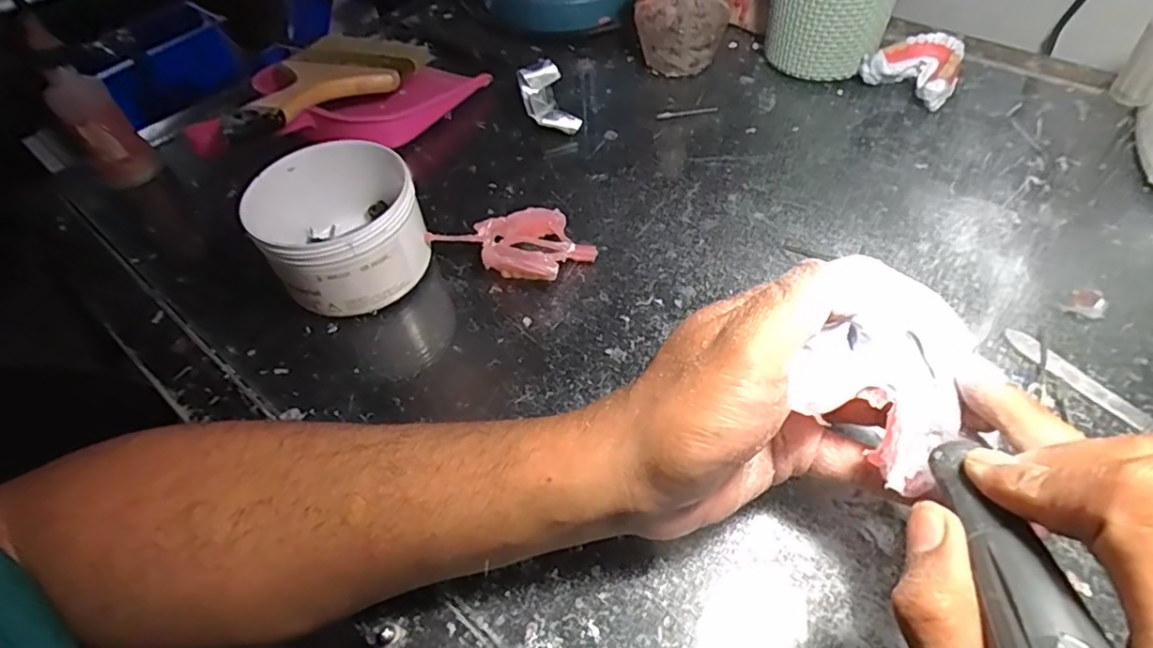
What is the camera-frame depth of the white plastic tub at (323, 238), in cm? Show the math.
Edge pixels: (241, 225), (425, 226)
Actual span parallel to the image plane: about 10.9 cm
Span in the image = sqrt((425 - 241)^2 + (226 - 225)^2) = 184 px
Focal length: about 600 px
Distance from the camera = focal length * actual span / span in the image = 600 * 10.9 / 184 = 35.5 cm
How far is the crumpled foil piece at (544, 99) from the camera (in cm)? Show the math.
Edge pixels: (539, 60), (573, 135)
Actual span parallel to the image plane: about 6.4 cm
Span in the image = sqrt((573 - 539)^2 + (135 - 60)^2) = 82 px
Distance from the camera = focal length * actual span / span in the image = 600 * 6.4 / 82 = 46.8 cm
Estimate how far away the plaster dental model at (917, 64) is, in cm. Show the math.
Edge pixels: (868, 56), (954, 93)
Actual span parallel to the image plane: about 7.2 cm
Span in the image = sqrt((954 - 868)^2 + (93 - 56)^2) = 94 px
Distance from the camera = focal length * actual span / span in the image = 600 * 7.2 / 94 = 46.0 cm
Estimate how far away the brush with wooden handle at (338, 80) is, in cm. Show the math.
Edge pixels: (220, 124), (430, 55)
Actual span parallel to the image plane: about 16.6 cm
Span in the image = sqrt((430 - 220)^2 + (124 - 55)^2) = 221 px
Distance from the camera = focal length * actual span / span in the image = 600 * 16.6 / 221 = 45.1 cm
